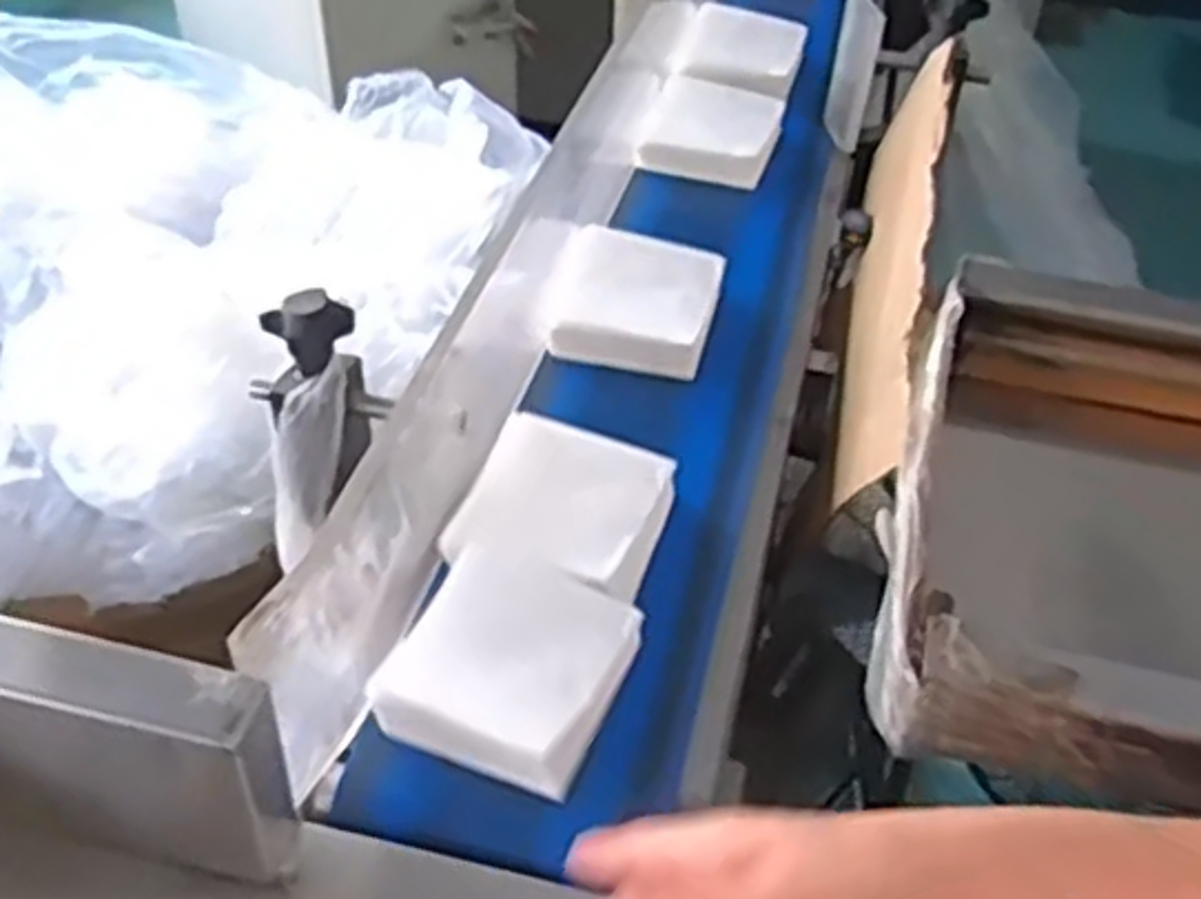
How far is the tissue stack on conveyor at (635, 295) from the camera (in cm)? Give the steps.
Edges: (555, 283), (712, 322)
Real size ≈ 10.2 cm
Size in pixels = √((712 − 555)² + (322 − 283)²) = 162 px
Focal length ≈ 1260 px
Depth = focal length × real size / size in pixels = 1260 × 10.2 / 162 = 79.3 cm
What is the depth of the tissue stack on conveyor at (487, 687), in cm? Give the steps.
Edges: (549, 562), (450, 762)
Real size ≈ 10.2 cm
Size in pixels = √((549 − 450)² + (762 − 562)²) = 223 px
Depth = focal length × real size / size in pixels = 1260 × 10.2 / 223 = 57.6 cm
